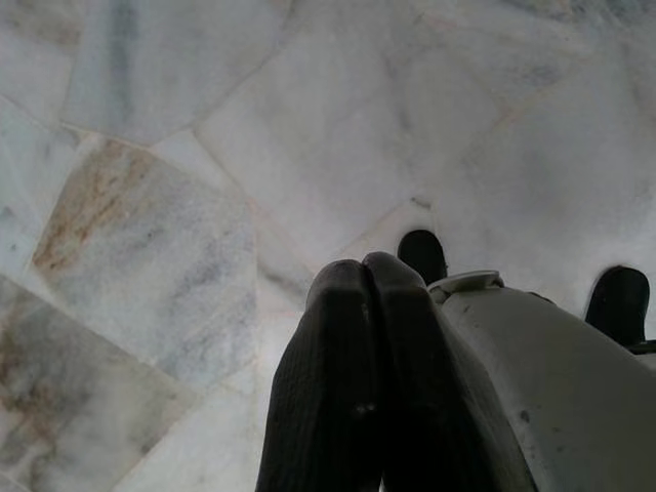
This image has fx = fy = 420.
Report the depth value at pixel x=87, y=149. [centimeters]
71 cm
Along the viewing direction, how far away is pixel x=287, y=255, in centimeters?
67 cm
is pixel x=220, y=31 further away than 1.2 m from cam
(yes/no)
no
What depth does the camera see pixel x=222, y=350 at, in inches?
27 in
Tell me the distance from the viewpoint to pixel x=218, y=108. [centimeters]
67 cm
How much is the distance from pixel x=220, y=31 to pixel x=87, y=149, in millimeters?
302 mm
